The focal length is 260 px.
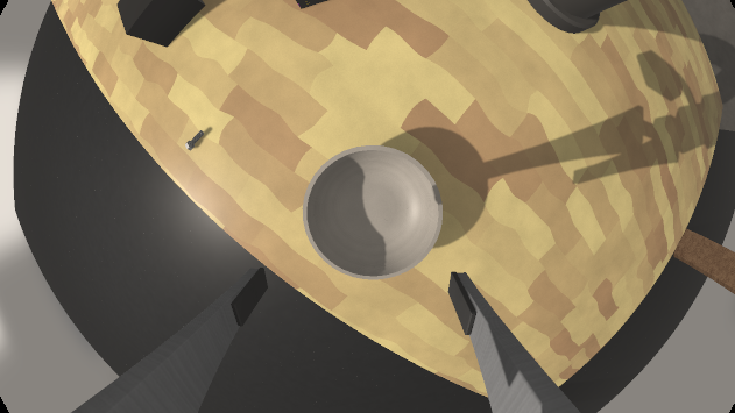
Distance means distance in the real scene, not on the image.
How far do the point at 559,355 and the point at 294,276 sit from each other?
0.350 m

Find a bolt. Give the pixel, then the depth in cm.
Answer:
(193, 141), 18.0 cm

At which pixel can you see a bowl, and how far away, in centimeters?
[372, 212], 19.2 centimeters

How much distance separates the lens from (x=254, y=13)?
6.17 inches

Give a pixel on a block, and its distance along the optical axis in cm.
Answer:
(158,18), 12.4 cm

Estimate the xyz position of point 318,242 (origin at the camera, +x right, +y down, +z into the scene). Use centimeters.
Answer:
(-3.4, 2.5, 17.8)

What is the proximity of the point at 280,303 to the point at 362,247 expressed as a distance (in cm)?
118.5

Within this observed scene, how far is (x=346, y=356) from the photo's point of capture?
4.184 feet

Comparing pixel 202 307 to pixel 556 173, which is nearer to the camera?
pixel 556 173

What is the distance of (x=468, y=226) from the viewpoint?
0.196 m

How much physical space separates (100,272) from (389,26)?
103.52 inches

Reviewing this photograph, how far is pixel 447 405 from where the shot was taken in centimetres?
140.1

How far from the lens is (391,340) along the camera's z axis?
0.749ft

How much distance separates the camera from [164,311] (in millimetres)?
1299

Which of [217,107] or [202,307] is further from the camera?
[202,307]

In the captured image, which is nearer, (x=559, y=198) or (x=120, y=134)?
(x=559, y=198)

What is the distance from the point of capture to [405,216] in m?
0.191

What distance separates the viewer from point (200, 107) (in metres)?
0.179

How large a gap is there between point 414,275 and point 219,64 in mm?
243

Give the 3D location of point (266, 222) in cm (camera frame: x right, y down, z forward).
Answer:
(-8.4, 1.3, 20.2)
